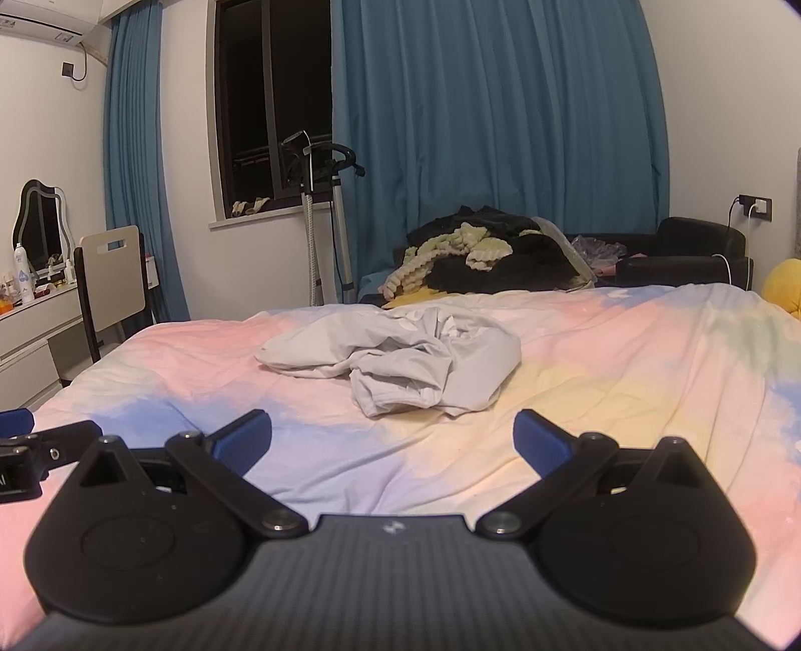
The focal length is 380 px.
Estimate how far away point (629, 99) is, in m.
1.333
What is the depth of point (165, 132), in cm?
156.5
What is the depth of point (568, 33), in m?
1.245
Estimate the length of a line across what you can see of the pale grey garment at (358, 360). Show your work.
Real size ≈ 35.7 cm
Edge pixels: (261, 362), (520, 359)
Apparent size = √((520 - 261)² + (362 - 359)²) = 259 px
